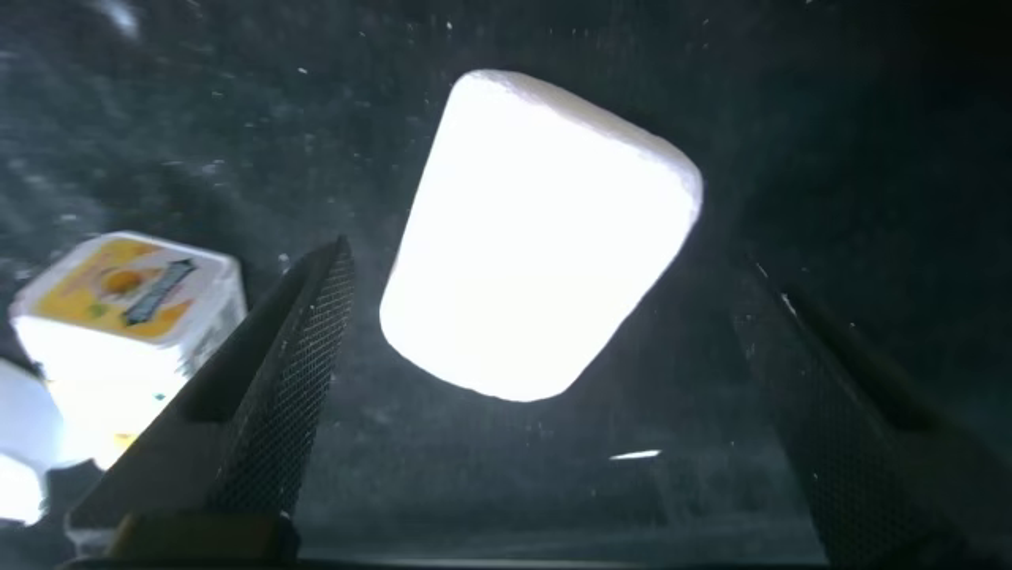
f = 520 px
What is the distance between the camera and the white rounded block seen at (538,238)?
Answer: It's roughly 11.9 centimeters from the lens.
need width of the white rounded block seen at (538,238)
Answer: My estimate is 6.0 centimeters.
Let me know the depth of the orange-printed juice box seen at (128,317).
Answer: Depth: 13.6 centimeters.
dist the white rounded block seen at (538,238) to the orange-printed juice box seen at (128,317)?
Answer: Roughly 11.1 centimeters in a straight line.
